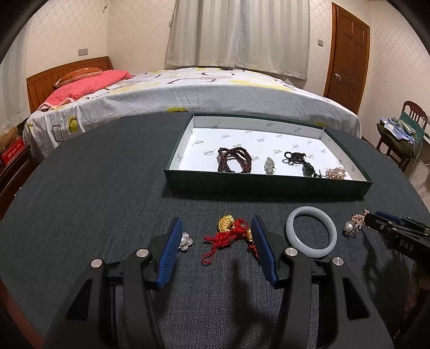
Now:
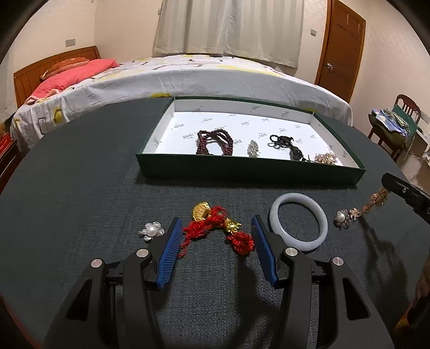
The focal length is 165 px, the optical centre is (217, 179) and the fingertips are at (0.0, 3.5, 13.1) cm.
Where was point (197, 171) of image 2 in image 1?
[220, 187]
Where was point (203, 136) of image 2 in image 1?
[223, 153]
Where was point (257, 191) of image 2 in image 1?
[274, 205]
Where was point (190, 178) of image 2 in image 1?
[213, 193]
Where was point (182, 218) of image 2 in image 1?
[208, 229]
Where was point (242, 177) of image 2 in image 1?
[261, 192]
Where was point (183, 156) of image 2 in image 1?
[207, 173]
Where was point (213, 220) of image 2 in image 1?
[237, 231]
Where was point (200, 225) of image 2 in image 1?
[226, 236]
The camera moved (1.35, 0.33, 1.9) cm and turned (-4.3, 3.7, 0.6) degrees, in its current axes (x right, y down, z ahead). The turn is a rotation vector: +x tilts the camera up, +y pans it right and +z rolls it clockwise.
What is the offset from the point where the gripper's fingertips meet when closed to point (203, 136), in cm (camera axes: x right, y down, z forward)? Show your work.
Match in image 1: (223, 153)
Lens distortion: small
Without the rotation = (223, 153) rotated by (4.3, -3.7, -0.6) degrees = (212, 140)
Shift in x = 212 - 203 = 9 px, too small to triangulate
Depth ≈ 23.8 cm
Right of the camera ≈ -2.1 cm
Down from the camera ≈ -6.4 cm
From the fingertips = (right, down, depth) - fingertips = (-2.1, -6.4, 23.8) - (0.0, 3.5, 13.1) = (-2.1, -9.9, 10.7) cm
Would the fingertips close on that exact spot? no
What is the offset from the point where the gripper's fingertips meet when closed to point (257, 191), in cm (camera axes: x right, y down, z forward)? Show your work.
Match in image 1: (274, 205)
Lens distortion: small
Without the rotation = (274, 205) rotated by (4.3, -3.7, -0.6) degrees = (262, 192)
Shift in x = 262 - 257 = 5 px, too small to triangulate
Depth ≈ 18.4 cm
Right of the camera ≈ 4.6 cm
Down from the camera ≈ 1.4 cm
From the fingertips = (right, down, depth) - fingertips = (4.6, 1.4, 18.4) - (0.0, 3.5, 13.1) = (4.6, -2.1, 5.3) cm
Would the fingertips close on that exact spot? no
